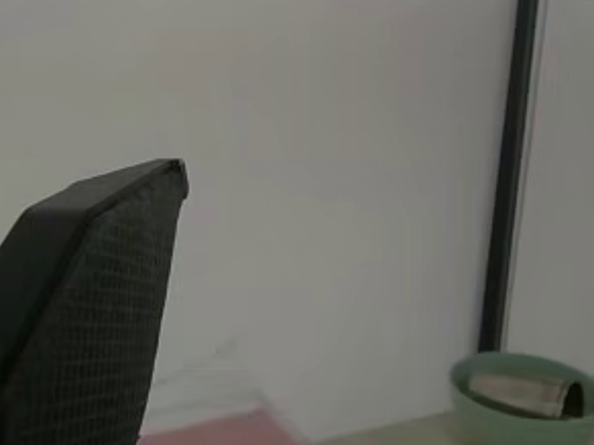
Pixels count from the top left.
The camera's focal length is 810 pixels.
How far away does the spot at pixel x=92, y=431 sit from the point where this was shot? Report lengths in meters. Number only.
0.076
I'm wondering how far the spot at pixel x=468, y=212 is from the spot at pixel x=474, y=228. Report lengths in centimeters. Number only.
2.0
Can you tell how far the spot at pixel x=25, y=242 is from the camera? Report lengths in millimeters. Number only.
75
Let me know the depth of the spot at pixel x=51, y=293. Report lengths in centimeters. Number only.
6.9
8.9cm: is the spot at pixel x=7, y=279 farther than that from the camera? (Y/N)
N.
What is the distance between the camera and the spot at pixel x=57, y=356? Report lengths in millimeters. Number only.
69
